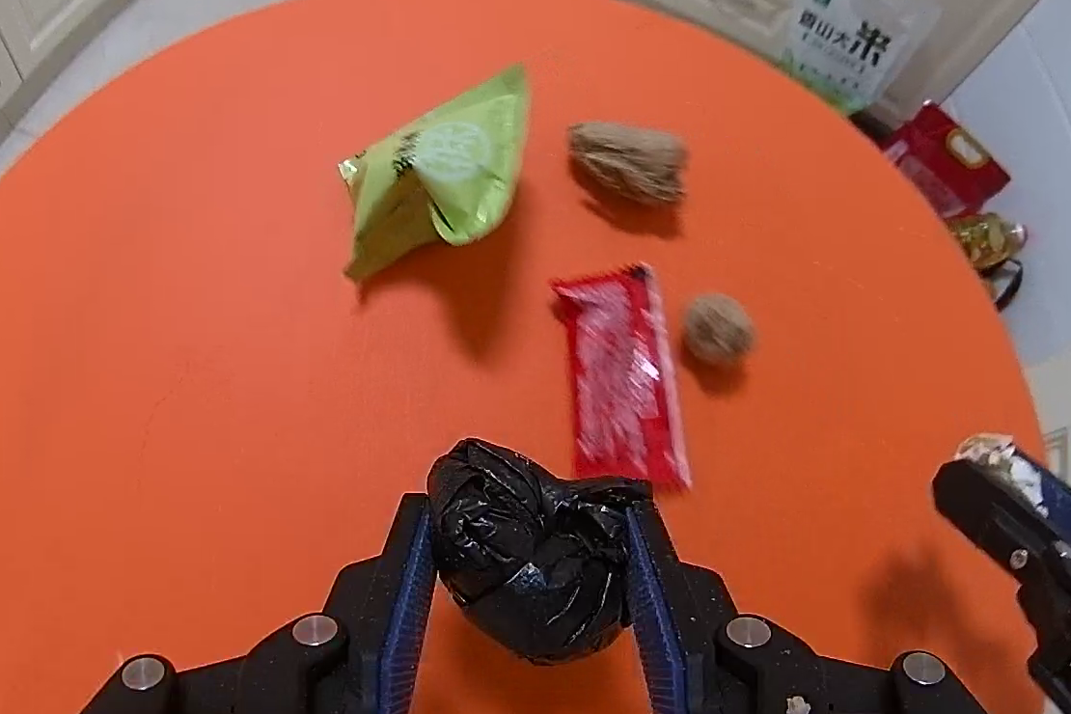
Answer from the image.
(1) Turn the image a quarter turn counterclockwise. Which of the red wrapper or the green snack packet seen at x=438, y=169 would then be further right?
Solution: The red wrapper.
(2) If a laser dot intended for the large brown paper wad seen at x=628, y=161 fell on the green snack packet seen at x=438, y=169, would the dot be off to the left or right of where it should be?
Solution: Left.
(3) Sweeping your gaze from the left side of the picture, which of the small brown wad seen at x=718, y=328 or the green snack packet seen at x=438, y=169 would you notice earlier?
Solution: The green snack packet.
